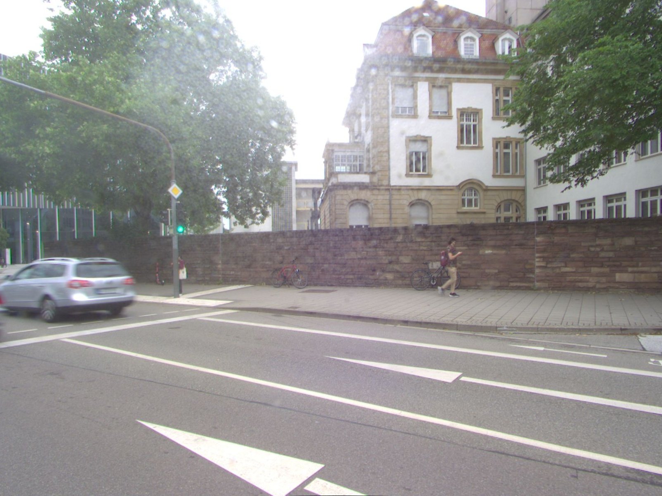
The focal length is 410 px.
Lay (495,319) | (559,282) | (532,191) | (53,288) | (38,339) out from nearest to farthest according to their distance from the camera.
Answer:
(38,339) < (495,319) < (53,288) < (559,282) < (532,191)

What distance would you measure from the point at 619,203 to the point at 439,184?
38.9 feet

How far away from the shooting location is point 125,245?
21.7 metres

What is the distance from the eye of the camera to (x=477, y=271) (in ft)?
46.5

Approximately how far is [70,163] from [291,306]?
12256 mm

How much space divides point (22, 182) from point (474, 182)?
2809 cm

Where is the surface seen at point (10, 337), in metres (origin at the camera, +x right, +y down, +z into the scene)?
(-5.51, 1.49, 7.07)

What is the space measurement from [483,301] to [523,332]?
3318mm

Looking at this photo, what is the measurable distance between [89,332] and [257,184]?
1760 centimetres

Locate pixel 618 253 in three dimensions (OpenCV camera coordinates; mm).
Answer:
(8979, 180, 12525)

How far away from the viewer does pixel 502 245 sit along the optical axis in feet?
45.4

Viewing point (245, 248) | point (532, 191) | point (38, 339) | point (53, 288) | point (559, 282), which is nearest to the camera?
point (38, 339)

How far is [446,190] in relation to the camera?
31079mm

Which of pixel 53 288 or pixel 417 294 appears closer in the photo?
pixel 53 288

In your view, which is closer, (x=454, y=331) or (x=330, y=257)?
(x=454, y=331)

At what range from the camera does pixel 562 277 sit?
1315 cm

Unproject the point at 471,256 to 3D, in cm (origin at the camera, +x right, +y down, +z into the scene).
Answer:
(496, 29, 1421)

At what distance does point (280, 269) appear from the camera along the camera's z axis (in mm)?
16789

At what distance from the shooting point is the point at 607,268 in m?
12.7

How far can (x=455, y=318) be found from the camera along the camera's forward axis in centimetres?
911

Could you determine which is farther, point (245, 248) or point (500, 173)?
point (500, 173)

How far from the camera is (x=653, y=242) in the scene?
1217 cm

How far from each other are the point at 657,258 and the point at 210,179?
24063mm
